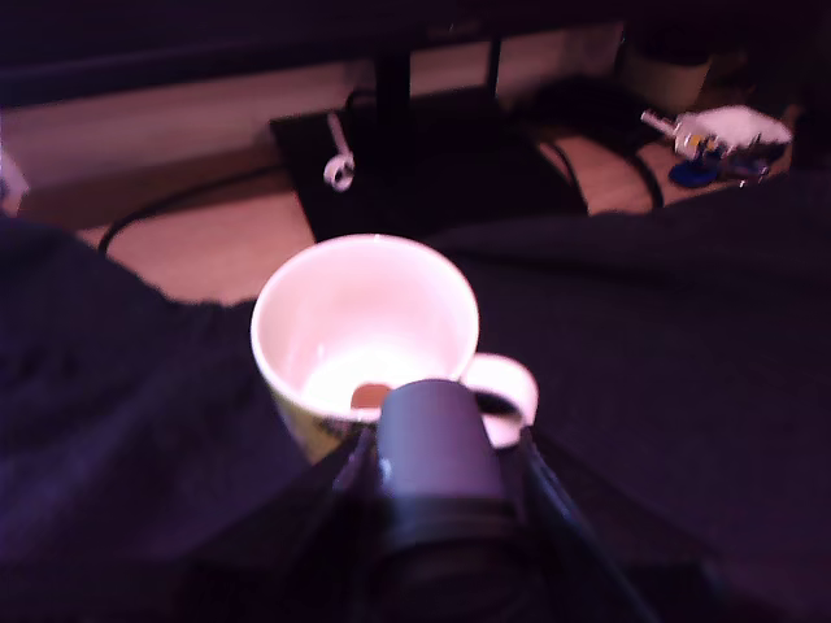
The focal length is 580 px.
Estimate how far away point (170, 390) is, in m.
0.261
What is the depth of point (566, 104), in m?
0.479
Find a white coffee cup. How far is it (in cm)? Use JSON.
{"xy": [352, 305], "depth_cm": 25.4}
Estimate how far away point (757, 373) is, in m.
0.287
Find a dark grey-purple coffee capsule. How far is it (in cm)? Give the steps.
Position in the image: (438, 435)
Edge pixels: (377, 500), (509, 500)
Apparent span = 509 - 377 = 132 px
Real span ~ 2.2 cm
Distance = focal length * real span / apparent span = 580 * 2.2 / 132 = 9.7 cm
